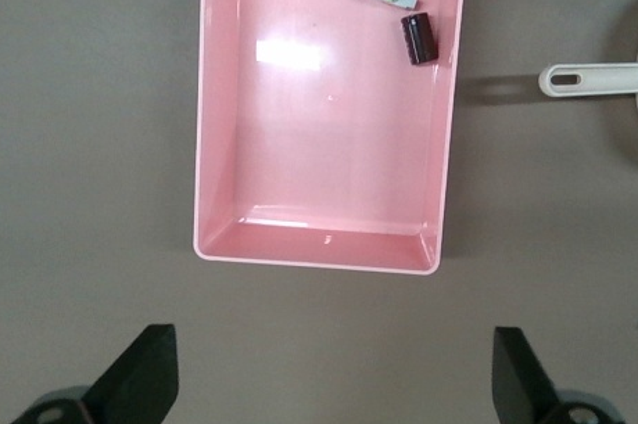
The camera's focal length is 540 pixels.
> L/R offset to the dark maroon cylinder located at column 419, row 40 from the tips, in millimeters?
My estimate is 63 millimeters to the right.
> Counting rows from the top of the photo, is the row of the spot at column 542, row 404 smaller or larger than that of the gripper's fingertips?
The row number is larger for the spot at column 542, row 404.
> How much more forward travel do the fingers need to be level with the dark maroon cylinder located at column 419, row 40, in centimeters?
Around 42 centimeters to go.
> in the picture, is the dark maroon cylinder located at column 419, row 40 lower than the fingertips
No.
